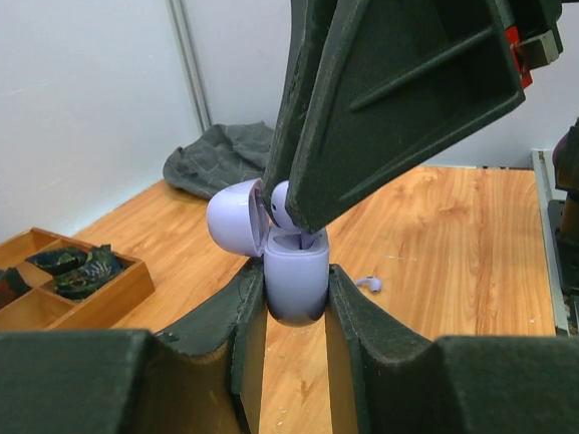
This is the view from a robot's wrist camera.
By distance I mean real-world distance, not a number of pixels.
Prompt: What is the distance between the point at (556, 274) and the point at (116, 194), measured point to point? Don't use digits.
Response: Seventy-five centimetres

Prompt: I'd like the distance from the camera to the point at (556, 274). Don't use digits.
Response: Forty-three centimetres

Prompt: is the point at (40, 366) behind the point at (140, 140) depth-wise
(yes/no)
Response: No

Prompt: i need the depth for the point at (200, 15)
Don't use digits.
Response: Eighty-six centimetres

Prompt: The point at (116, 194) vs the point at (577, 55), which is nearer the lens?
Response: The point at (577, 55)

